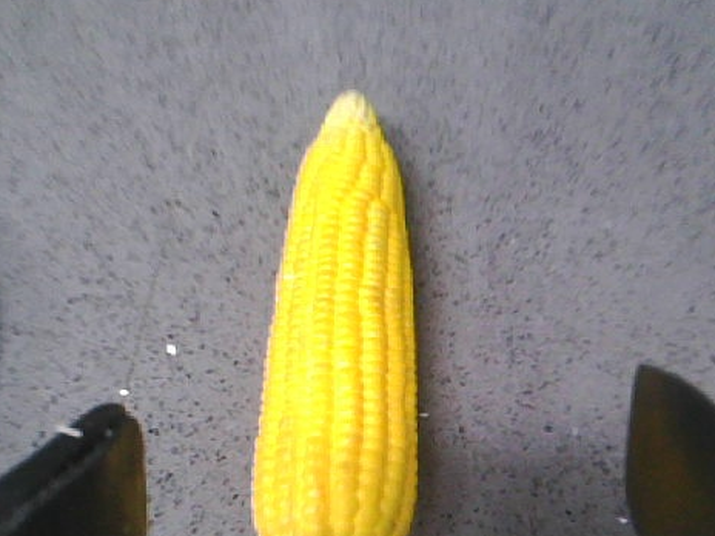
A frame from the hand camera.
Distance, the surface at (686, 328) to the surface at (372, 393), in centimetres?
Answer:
12.9 centimetres
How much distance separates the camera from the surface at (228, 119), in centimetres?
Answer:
35.1 centimetres
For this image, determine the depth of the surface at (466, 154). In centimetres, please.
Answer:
33.2 centimetres
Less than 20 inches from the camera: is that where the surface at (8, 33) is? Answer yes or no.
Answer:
Yes
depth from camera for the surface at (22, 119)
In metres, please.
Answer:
0.359 metres
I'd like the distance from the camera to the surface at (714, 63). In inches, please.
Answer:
13.7 inches
